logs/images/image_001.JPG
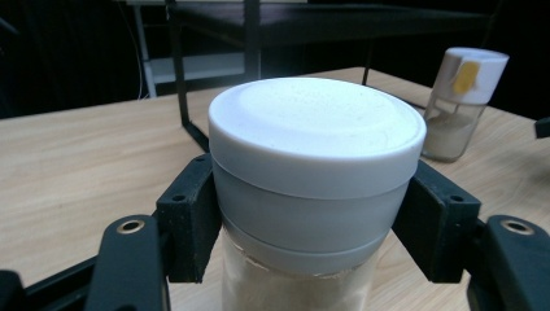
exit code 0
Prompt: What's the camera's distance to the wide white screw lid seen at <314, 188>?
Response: Around 57 millimetres

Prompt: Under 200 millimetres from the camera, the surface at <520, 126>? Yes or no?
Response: No

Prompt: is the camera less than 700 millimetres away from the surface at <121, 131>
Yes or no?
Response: Yes

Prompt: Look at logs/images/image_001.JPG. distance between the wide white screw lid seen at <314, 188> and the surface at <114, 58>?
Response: Around 1982 millimetres

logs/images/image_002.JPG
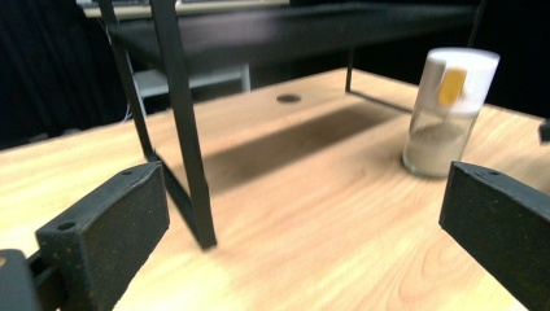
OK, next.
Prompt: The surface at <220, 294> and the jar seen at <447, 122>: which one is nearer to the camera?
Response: The surface at <220, 294>

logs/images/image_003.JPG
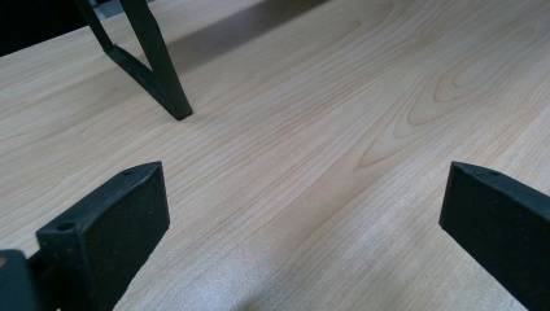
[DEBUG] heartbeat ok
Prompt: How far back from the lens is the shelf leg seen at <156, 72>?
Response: Around 131 millimetres

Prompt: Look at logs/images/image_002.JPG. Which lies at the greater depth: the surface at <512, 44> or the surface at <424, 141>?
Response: The surface at <512, 44>

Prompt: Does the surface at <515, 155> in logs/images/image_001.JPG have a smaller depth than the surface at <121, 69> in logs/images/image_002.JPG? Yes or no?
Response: No

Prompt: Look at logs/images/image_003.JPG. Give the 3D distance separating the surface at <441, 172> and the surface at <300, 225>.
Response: Around 54 millimetres

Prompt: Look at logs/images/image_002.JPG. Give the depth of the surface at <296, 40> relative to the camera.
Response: Around 203 millimetres

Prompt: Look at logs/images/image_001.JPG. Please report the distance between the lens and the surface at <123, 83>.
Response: Around 1766 millimetres

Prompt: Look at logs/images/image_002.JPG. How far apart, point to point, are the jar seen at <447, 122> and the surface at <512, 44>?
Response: Around 679 millimetres

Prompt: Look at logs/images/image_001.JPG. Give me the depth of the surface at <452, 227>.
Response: Around 67 millimetres

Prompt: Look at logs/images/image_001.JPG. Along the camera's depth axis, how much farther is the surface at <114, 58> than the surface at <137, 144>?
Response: Around 1325 millimetres

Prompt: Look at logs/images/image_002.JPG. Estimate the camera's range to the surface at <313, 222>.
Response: Around 264 millimetres

